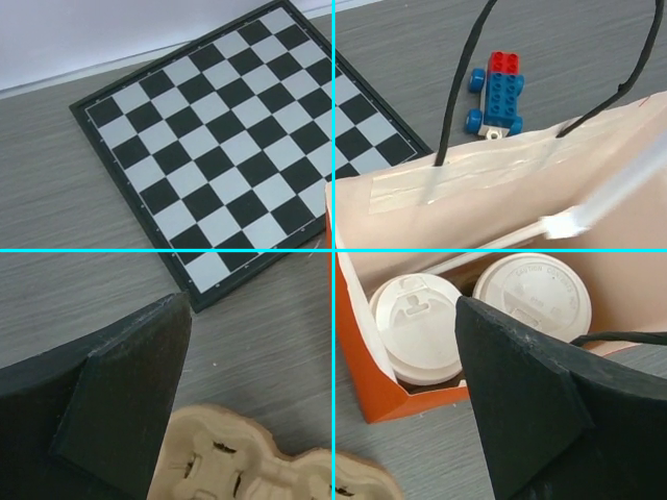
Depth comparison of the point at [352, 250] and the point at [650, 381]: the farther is the point at [352, 250].
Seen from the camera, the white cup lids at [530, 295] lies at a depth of 35cm.
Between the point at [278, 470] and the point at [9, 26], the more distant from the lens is the point at [9, 26].
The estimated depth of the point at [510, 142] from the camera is 24cm.
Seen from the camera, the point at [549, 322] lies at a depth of 35cm.
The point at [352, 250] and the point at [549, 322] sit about 17cm from each other.
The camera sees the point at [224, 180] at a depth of 50cm.
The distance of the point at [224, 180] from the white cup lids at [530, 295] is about 33cm.
